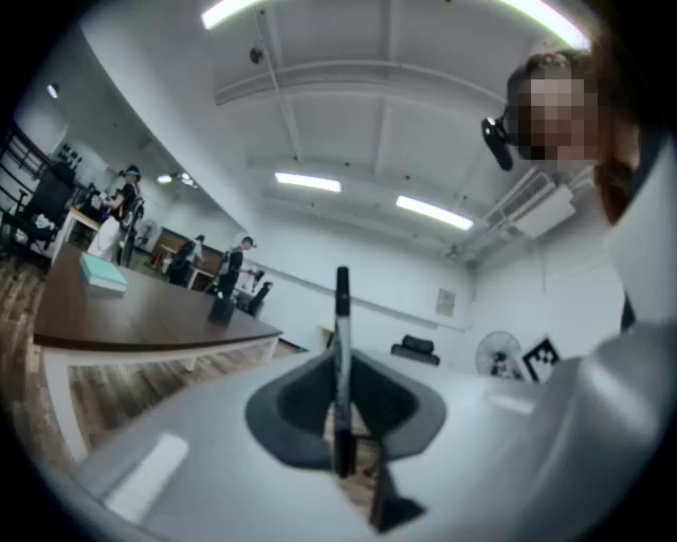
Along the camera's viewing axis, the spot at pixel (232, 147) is 240.1 centimeters out.
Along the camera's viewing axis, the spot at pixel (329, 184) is 237.9 centimeters out.
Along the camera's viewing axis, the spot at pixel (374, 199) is 307.4 centimeters out.
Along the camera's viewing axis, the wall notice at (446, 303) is 320.3 centimeters out.
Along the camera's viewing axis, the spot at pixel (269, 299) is 355.3 centimeters out.
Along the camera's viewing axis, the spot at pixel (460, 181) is 200.6 centimeters out.
